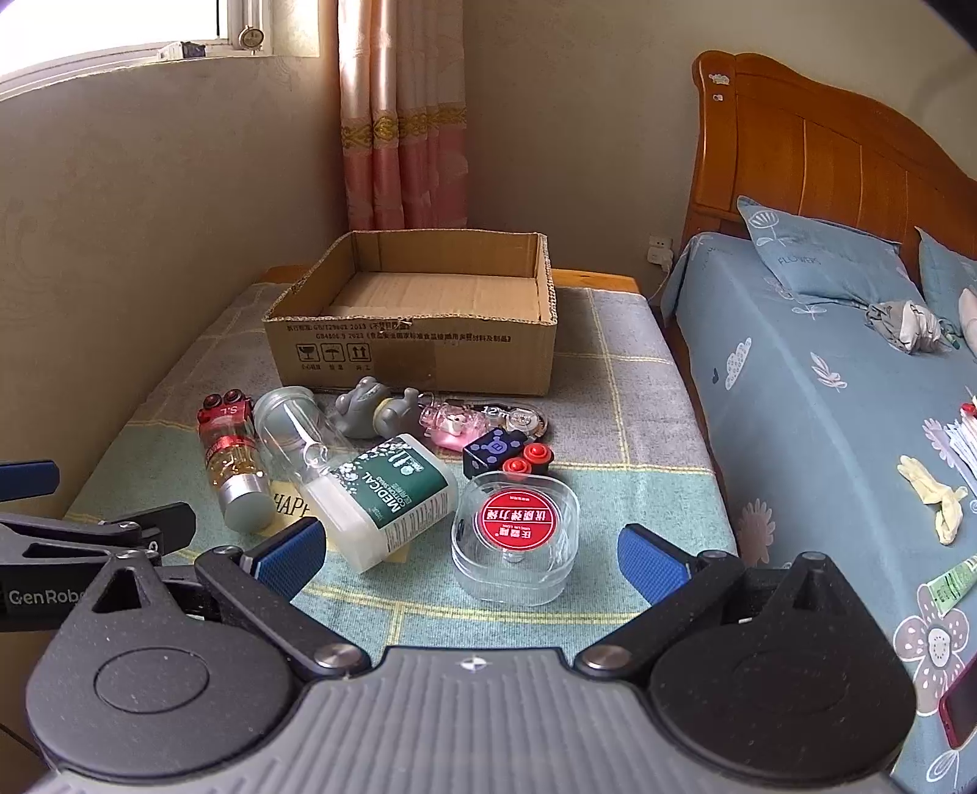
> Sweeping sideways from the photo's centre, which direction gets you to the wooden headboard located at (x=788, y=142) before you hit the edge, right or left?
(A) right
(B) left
A
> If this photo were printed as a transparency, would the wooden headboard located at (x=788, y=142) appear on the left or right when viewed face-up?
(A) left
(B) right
B
